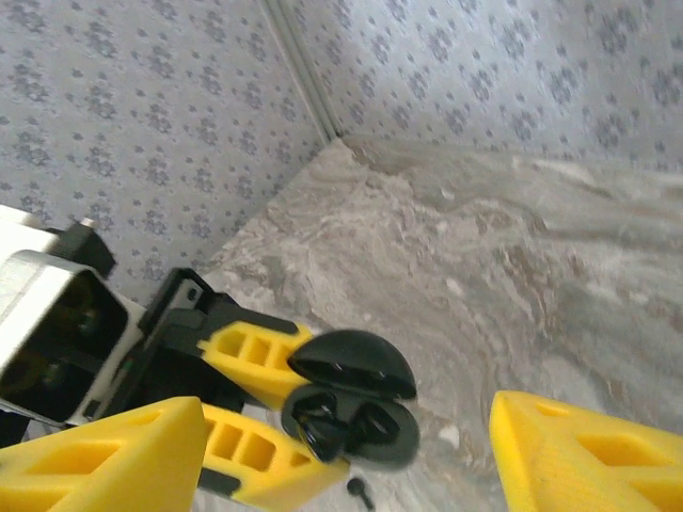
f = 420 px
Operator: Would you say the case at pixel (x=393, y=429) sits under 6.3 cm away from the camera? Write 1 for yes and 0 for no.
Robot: 0
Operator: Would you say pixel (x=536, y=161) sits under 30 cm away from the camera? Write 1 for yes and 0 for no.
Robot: 0
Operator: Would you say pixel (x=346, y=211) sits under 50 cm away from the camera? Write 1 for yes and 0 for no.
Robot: 0
